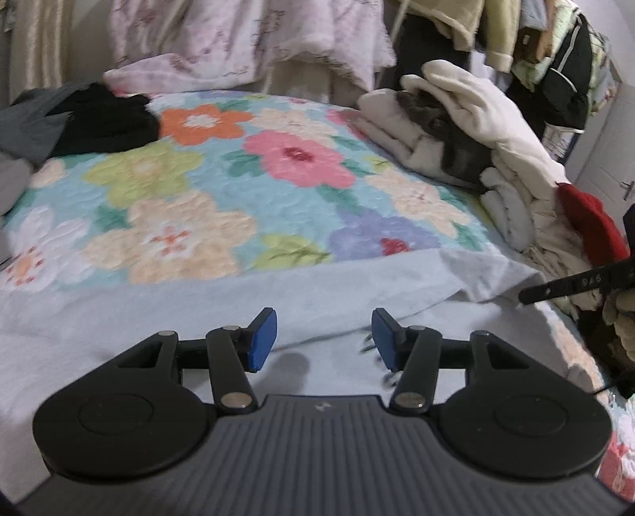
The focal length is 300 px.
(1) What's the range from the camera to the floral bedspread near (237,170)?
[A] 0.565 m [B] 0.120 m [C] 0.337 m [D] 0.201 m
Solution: C
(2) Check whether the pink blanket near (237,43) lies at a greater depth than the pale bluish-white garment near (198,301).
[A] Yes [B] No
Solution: A
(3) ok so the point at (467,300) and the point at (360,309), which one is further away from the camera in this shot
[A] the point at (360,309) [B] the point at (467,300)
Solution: B
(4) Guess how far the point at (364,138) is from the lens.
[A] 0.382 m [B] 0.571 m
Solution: B
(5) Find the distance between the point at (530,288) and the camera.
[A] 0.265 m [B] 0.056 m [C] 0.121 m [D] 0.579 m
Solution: A
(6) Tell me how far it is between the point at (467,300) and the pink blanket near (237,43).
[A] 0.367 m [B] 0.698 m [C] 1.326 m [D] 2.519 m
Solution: B
